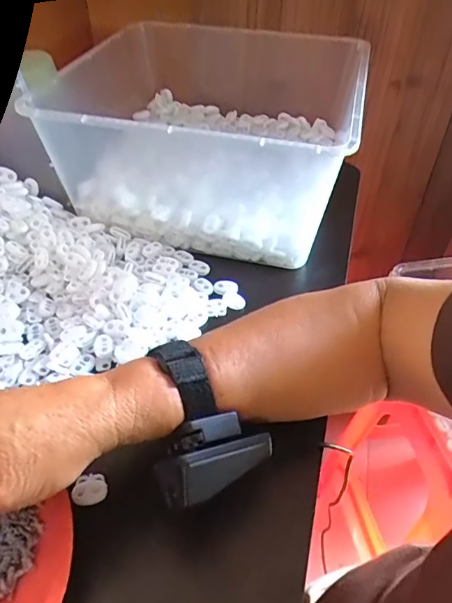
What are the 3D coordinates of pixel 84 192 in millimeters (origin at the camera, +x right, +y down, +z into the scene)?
(-149, -115, 500)

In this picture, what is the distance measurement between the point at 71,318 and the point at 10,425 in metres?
0.19

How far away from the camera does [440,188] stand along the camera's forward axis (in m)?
0.95

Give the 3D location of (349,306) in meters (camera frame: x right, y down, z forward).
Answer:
(0.085, 0.003, 0.324)

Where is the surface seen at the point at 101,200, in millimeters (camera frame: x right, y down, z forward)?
(-129, -104, 489)

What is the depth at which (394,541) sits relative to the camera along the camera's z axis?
3.556 feet

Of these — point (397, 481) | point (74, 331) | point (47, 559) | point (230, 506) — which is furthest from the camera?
point (397, 481)

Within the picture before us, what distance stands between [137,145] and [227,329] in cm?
30.4

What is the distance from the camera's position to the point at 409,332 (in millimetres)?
315

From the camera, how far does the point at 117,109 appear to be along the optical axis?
616mm

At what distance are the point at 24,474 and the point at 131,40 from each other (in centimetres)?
53.2

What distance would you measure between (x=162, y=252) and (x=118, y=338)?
0.397ft

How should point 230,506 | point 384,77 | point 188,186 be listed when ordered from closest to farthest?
point 230,506 → point 188,186 → point 384,77

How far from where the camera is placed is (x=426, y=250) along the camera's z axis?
1.16 meters

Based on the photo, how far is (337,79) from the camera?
589mm

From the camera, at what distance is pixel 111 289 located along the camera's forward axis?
1.390ft

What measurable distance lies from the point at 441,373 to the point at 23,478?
0.761ft

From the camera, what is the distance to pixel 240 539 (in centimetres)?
32.3

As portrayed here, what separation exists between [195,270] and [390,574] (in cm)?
30.1

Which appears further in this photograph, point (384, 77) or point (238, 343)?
point (384, 77)

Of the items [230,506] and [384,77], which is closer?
[230,506]

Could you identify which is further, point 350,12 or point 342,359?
point 350,12

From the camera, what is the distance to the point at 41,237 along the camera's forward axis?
455 mm
